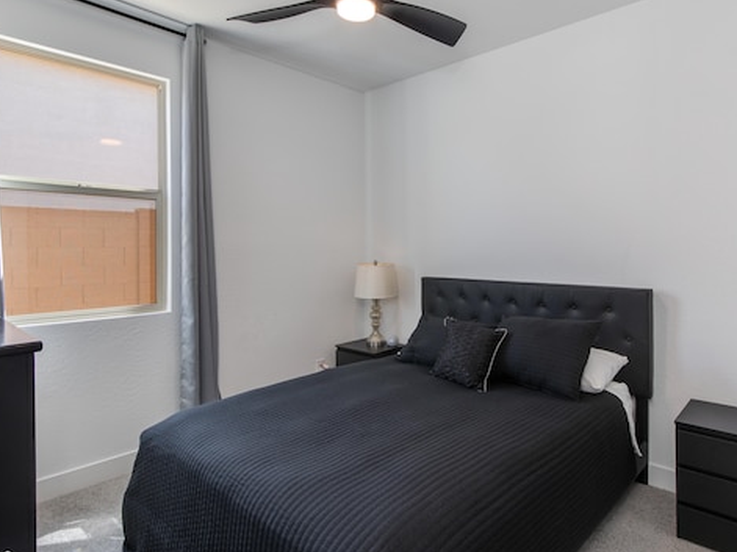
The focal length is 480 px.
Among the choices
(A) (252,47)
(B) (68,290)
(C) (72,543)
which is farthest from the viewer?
(A) (252,47)

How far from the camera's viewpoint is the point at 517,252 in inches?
128

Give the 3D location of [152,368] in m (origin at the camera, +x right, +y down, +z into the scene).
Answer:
(-1.33, 0.57, 3.12)

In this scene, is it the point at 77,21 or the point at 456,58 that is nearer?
the point at 77,21

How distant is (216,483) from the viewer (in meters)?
1.68

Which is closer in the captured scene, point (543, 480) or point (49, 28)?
point (543, 480)

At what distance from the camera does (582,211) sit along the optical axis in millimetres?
2906

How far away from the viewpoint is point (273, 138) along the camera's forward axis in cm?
365

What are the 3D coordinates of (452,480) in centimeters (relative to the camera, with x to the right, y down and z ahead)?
(28, 66, 157)

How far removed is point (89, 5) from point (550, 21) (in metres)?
2.69

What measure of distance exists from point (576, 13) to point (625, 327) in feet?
6.18

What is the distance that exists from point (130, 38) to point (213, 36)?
0.53 meters

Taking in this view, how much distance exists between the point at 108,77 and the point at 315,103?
149 cm

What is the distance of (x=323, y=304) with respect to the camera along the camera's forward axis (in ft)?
13.3

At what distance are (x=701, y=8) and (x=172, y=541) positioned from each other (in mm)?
3460

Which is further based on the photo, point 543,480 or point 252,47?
point 252,47

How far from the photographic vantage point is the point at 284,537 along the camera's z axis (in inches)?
55.5

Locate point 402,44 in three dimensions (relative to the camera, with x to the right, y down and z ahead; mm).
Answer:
(242, -1593, 3215)

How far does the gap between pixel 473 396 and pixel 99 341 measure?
2.15m

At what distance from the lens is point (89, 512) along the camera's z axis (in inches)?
103

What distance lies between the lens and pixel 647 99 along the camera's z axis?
2595 mm

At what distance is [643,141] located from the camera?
8.60 ft

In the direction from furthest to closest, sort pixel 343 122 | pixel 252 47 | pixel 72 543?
pixel 343 122 > pixel 252 47 > pixel 72 543
